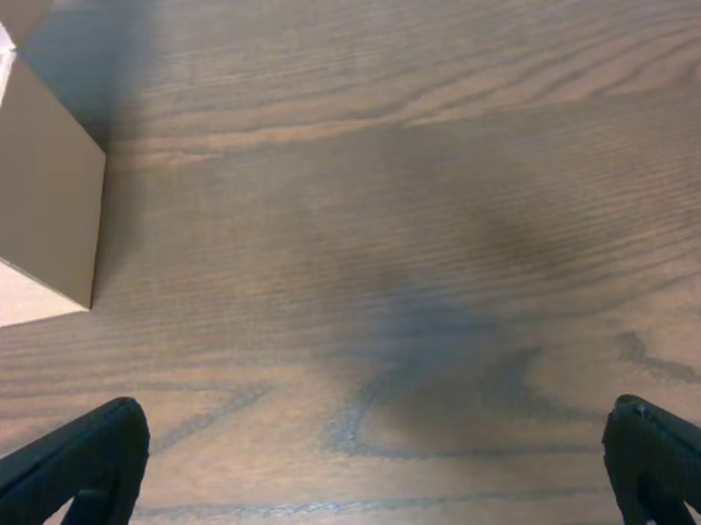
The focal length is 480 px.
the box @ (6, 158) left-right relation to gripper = left
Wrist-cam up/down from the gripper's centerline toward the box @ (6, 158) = up
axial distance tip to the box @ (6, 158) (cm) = 18.2
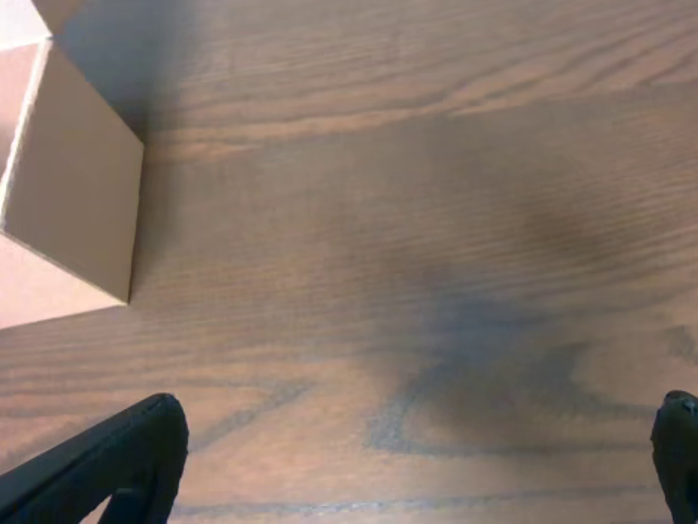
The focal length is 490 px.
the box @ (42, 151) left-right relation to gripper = left
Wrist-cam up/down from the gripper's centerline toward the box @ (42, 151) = up
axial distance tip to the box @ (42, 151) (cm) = 18.1
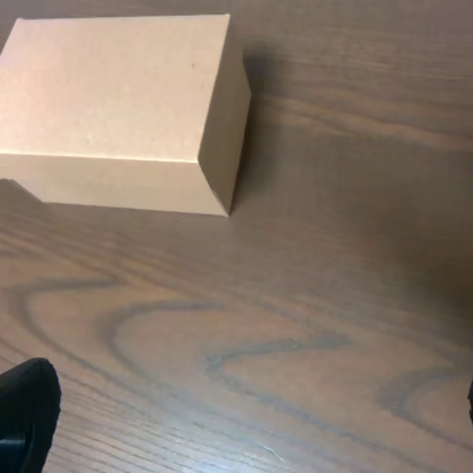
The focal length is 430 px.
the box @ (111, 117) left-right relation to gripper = left
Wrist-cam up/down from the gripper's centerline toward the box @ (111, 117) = up
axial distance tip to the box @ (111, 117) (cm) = 24.2
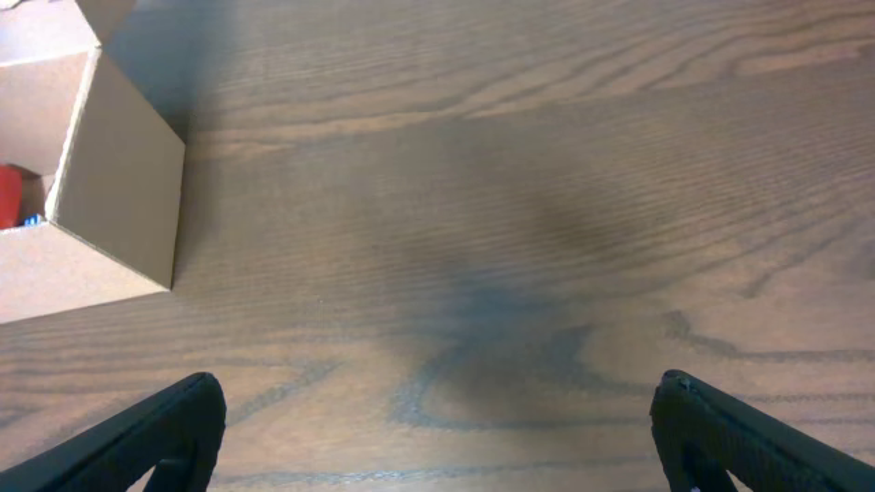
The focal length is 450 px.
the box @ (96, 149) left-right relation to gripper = left
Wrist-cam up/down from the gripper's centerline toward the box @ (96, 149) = up
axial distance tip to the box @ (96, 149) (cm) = 18.6
